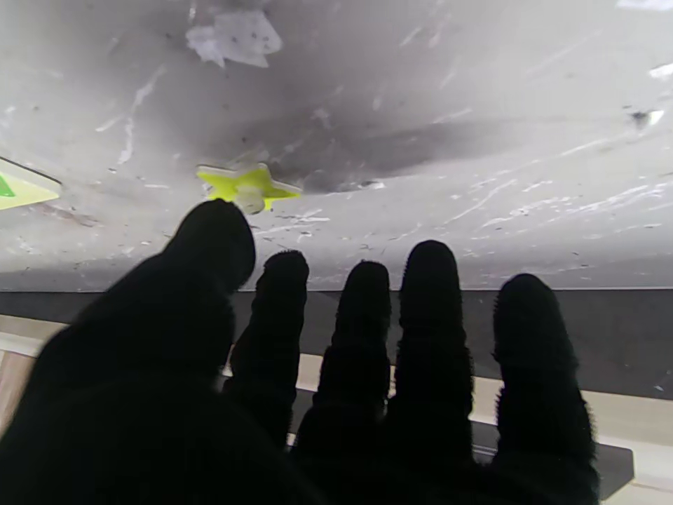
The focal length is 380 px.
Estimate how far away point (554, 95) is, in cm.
10.0
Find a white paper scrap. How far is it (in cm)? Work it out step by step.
Position in the image: (236, 38)
Edges: (186, 38), (280, 38)
Size in pixels = 280 - 186 = 94 px
Physical size: about 2.3 cm
Depth = focal length * physical size / size in pixels = 380 * 2.3 / 94 = 9.3 cm
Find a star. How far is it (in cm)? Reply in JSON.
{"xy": [247, 189], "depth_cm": 17.1}
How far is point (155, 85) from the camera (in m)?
0.11
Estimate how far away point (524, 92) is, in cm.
10.0
